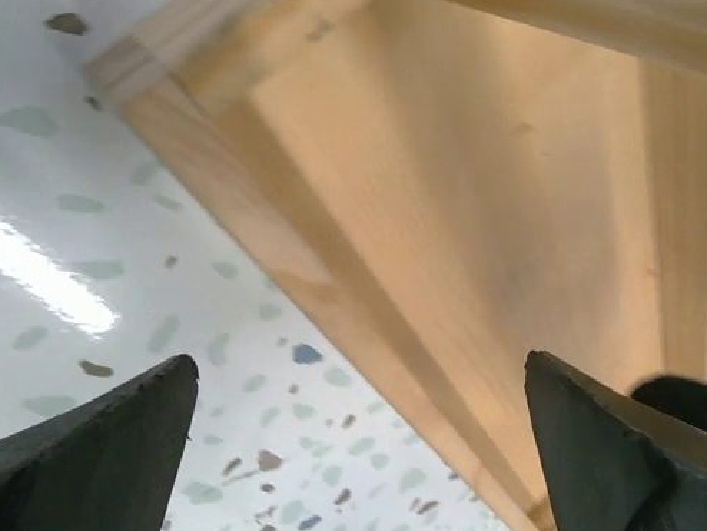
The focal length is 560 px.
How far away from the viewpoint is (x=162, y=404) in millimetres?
128

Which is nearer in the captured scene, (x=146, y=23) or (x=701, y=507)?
(x=701, y=507)

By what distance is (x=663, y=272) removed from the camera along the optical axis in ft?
1.403

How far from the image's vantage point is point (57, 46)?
16.9 cm

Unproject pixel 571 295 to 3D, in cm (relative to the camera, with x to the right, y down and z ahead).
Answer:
(15.2, 2.1, 37.8)

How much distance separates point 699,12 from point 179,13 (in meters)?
0.142

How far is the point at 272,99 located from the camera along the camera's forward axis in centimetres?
20.6

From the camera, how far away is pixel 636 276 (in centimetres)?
41.2

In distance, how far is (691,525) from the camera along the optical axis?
0.067m

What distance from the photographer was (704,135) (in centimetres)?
30.2

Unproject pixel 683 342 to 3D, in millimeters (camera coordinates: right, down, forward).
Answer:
(303, 71, 490)

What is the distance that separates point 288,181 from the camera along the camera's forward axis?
22.6 cm

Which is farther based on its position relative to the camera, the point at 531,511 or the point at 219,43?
the point at 531,511

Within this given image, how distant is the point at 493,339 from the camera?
35.6cm

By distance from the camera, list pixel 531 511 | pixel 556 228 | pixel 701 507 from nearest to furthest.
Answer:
pixel 701 507, pixel 556 228, pixel 531 511

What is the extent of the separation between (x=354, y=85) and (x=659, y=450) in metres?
0.177

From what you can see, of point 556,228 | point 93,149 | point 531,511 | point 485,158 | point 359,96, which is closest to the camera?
point 93,149

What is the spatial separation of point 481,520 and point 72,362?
0.416m

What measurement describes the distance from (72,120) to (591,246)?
1.006 feet

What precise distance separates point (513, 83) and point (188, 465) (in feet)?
0.799

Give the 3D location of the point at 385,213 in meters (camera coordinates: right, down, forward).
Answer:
(0.015, -0.024, 0.259)

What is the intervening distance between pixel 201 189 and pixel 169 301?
8.8 centimetres

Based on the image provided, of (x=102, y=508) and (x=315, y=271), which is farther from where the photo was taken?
(x=315, y=271)
